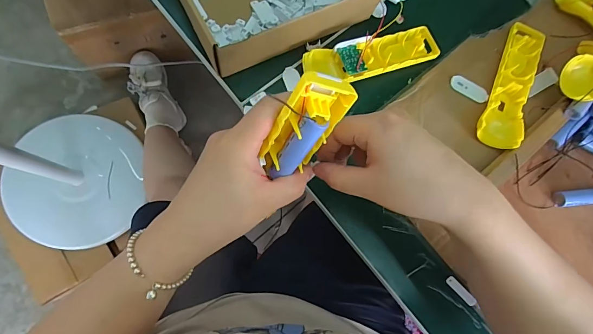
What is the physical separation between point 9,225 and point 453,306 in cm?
104.3

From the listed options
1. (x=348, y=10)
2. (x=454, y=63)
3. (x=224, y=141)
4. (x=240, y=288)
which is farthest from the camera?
(x=240, y=288)

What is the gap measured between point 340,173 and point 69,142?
36.86 inches

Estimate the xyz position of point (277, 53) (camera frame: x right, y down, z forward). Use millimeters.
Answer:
(-22, -127, 382)

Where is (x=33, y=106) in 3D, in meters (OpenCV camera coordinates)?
(-0.794, -0.182, 1.029)

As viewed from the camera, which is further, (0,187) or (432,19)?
(0,187)

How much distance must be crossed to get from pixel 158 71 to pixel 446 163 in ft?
3.079

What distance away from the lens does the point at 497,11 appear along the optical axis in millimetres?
454

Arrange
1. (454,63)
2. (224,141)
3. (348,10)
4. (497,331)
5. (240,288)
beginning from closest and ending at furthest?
(224,141), (497,331), (348,10), (454,63), (240,288)

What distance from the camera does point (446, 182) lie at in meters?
0.235

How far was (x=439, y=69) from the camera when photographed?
0.423 metres

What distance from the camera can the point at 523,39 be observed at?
427 mm

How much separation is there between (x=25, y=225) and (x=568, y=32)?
1.187m

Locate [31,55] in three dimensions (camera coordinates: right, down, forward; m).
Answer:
(-0.849, -0.358, 1.091)

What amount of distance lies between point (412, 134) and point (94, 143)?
3.155 ft

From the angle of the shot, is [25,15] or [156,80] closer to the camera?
[156,80]

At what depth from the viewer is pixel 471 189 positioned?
241 millimetres

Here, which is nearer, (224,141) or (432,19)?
(224,141)

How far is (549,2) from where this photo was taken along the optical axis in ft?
1.520

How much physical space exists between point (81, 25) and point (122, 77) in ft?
0.797

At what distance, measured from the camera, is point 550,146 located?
0.409 metres

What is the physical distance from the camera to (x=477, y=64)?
429mm

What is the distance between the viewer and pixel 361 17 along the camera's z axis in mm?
408
